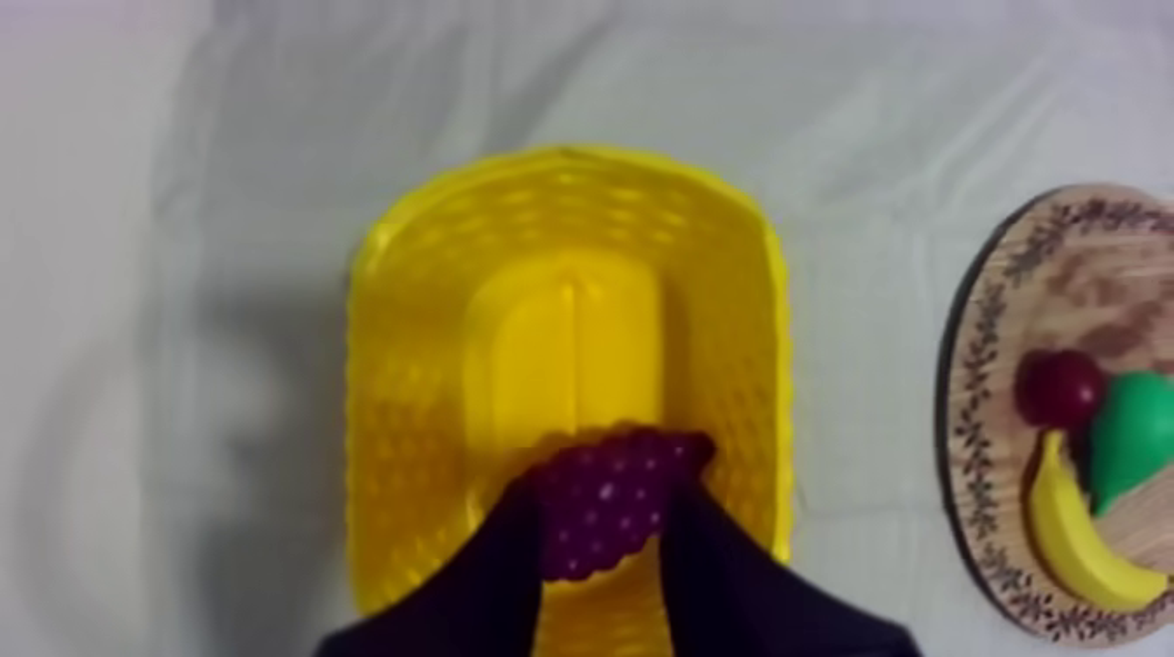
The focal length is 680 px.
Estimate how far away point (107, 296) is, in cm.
39.8
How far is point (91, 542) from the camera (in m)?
0.383
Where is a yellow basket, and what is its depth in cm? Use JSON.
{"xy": [404, 437], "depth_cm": 31.6}
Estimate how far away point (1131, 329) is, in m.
0.355
